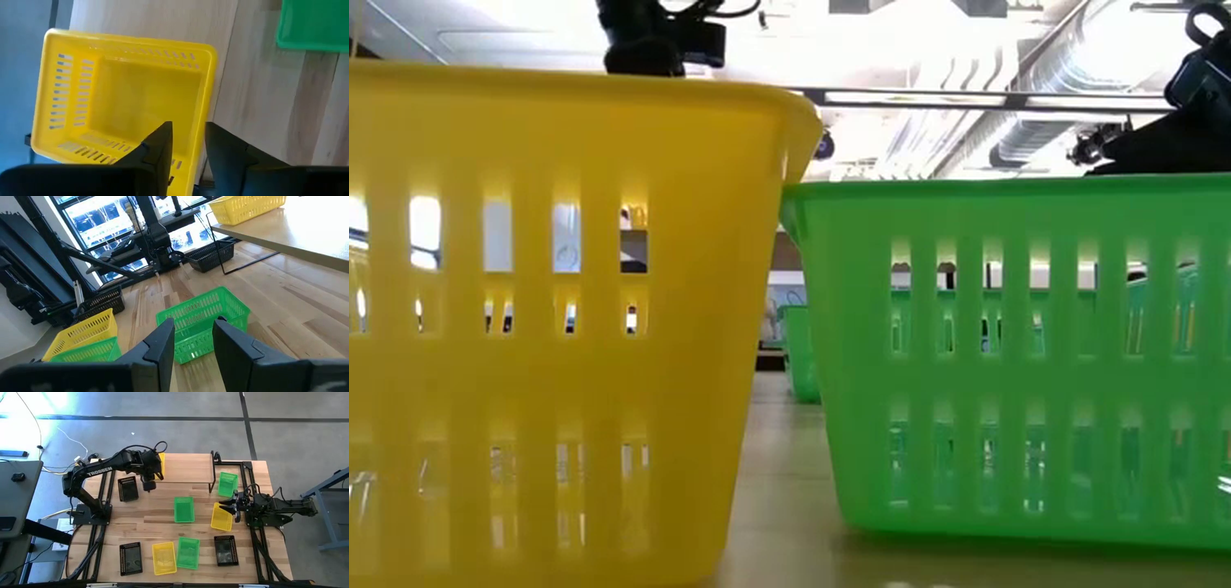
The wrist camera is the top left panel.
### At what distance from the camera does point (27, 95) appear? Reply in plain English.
The depth of point (27, 95) is 161.3cm.

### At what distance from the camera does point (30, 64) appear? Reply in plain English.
The depth of point (30, 64) is 160.2cm.

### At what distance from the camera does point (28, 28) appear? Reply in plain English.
The depth of point (28, 28) is 160.9cm.

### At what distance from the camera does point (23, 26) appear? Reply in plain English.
The depth of point (23, 26) is 162.8cm.

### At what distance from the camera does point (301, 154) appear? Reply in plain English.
The depth of point (301, 154) is 28.0cm.

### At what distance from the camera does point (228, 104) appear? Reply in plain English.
The depth of point (228, 104) is 31.0cm.

